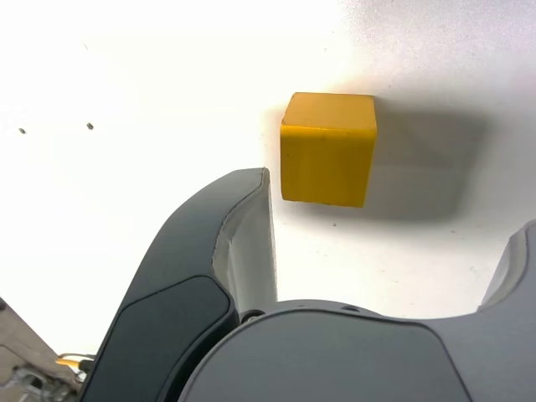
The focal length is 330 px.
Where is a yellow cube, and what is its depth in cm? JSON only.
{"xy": [328, 129], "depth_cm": 13.8}
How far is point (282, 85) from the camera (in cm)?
16.9
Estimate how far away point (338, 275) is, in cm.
24.7
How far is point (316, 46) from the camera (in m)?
0.154
